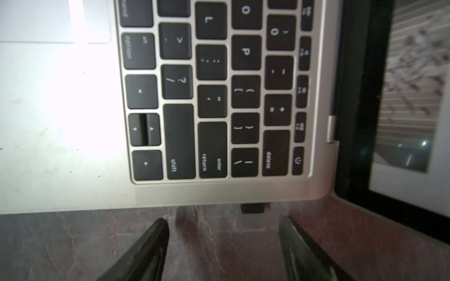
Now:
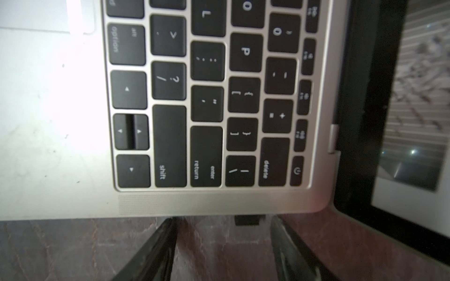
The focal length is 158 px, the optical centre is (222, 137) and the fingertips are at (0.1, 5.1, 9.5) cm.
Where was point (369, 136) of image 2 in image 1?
[364, 125]
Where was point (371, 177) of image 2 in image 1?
[368, 163]
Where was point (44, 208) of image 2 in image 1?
[70, 200]
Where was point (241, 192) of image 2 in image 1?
[247, 182]
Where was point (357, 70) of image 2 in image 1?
[352, 64]
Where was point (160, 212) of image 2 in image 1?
[172, 202]
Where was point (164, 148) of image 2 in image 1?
[175, 143]
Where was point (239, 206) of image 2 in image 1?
[244, 195]
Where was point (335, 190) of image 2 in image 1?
[335, 177]
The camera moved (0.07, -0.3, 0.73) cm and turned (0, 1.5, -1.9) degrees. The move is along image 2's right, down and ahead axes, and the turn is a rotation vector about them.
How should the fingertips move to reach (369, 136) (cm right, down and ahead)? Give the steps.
In image 1: (364, 125)
Lens distortion: small
Without the rotation = (364, 125) rotated by (0, -1.5, 1.9) degrees = (357, 130)
Disparity in x = 357 - 369 = -12 px
Pixels from centre = 357 - 222 = 135 px
Depth = (focal length * move right - pixels from centre * move ahead) / disparity = (158 * 0.07 - 135 * 0.73) / (-12) = (11.06 - 98.55) / (-12) = -87.49 / (-12) = 7.3 cm
Right of the camera = (x - centre x) * depth / focal length = (369 - 222) * 7.3 / 158 = 6.8 cm
Down from the camera = (y - centre y) * depth / focal length = (136 - 137) * 7.3 / 158 = 0.0 cm
From the fingertips = (right, down, depth) - fingertips = (6.8, 0.0, 7.3) - (0.1, 5.1, 9.5) = (6.7, -5.1, -2.2) cm
Is that point where the fingertips would close? no
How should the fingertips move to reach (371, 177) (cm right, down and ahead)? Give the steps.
In image 1: (368, 163)
Lens distortion: small
Without the rotation = (368, 163) rotated by (0, -1.5, 1.9) degrees = (360, 167)
Disparity in x = 360 - 371 = -11 px
Pixels from centre = 360 - 222 = 138 px
Depth = (focal length * move right - pixels from centre * move ahead) / disparity = (158 * 0.07 - 138 * 0.73) / (-11) = (11.06 - 100.74) / (-11) = -89.68 / (-11) = 8.2 cm
Right of the camera ≈ 7.7 cm
Down from the camera ≈ 1.9 cm
From the fingertips = (right, down, depth) - fingertips = (7.7, 1.9, 8.2) - (0.1, 5.1, 9.5) = (7.6, -3.2, -1.3) cm
Is that point where the fingertips would close? no
